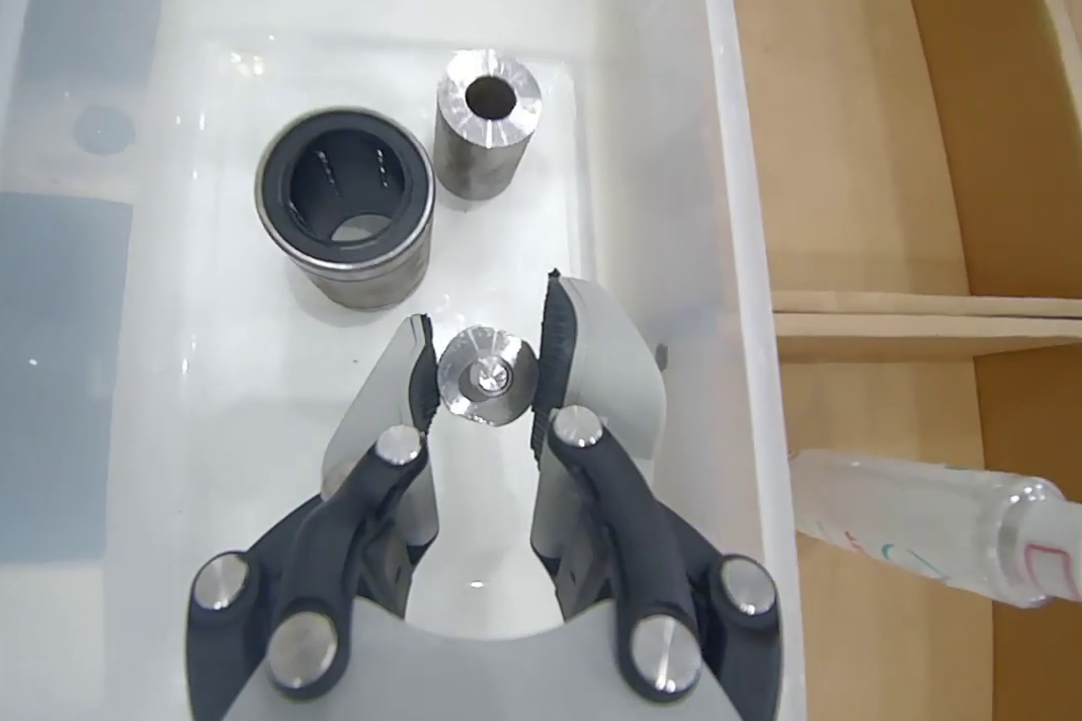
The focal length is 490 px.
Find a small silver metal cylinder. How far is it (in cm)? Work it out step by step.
Position in the image: (488, 97)
Edge pixels: (437, 105), (527, 145)
Size in the image = √((527 - 437)² + (145 - 105)²) = 98 px
True size ≈ 3.4 cm
Distance from the camera = focal length · true size / size in the image = 490 · 3.4 / 98 = 17.0 cm
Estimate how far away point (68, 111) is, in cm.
12.7
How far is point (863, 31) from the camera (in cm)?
26.7
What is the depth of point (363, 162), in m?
0.162
